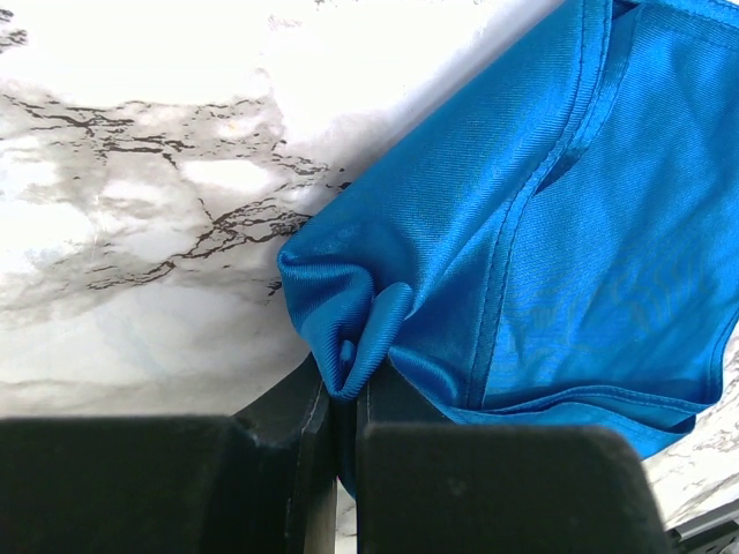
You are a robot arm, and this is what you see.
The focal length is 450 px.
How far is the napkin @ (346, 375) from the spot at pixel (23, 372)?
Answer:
3.5in
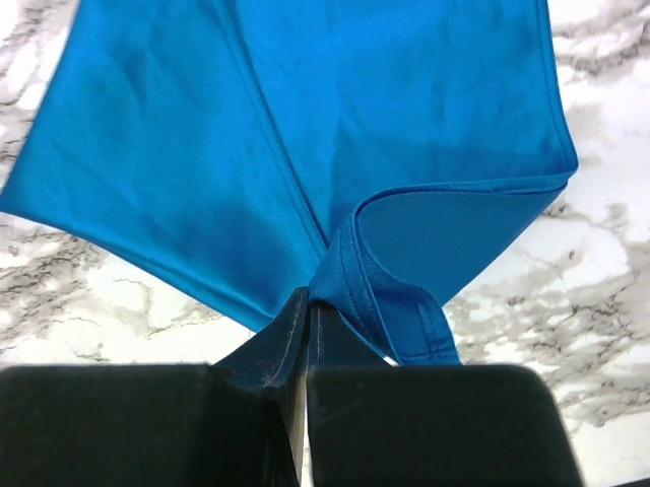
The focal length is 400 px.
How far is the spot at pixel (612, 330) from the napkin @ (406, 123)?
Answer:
7.5in
